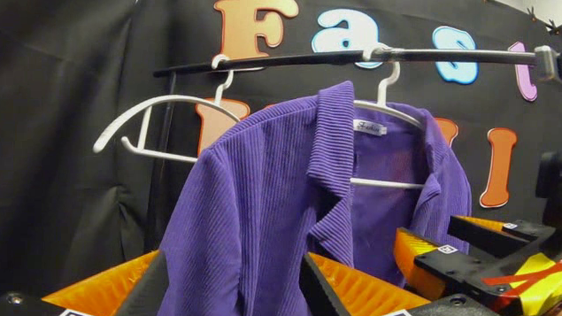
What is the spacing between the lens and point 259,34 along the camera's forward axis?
2.636 ft

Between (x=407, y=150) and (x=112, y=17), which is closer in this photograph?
(x=407, y=150)

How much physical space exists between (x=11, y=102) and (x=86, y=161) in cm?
34.6

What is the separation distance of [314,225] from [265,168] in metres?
0.080

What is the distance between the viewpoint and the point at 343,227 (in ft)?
0.878

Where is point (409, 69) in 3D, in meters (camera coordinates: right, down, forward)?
(0.406, -0.291, 0.772)

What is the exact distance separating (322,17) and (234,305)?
2.934ft

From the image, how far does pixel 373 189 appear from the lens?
349mm

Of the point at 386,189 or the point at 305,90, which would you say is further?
the point at 305,90

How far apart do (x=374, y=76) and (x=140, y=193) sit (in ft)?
2.755

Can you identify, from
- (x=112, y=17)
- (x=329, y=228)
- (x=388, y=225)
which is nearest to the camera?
(x=329, y=228)

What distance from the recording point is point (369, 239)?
1.139 ft

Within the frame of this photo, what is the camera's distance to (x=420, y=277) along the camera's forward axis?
175 millimetres

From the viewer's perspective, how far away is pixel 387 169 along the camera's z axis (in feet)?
1.157

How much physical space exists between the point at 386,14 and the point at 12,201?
47.33 inches

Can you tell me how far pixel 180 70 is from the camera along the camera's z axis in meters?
0.467

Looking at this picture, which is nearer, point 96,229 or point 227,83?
point 227,83

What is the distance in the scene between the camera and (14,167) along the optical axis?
1.290 ft

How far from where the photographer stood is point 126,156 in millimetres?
821

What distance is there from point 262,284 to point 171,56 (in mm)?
845

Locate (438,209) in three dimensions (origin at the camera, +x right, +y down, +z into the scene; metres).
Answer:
(0.214, 0.084, 0.337)

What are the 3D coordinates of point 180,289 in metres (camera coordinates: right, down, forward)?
(-0.089, 0.148, 0.234)

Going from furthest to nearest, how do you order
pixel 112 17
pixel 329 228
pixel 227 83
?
pixel 112 17 > pixel 227 83 > pixel 329 228
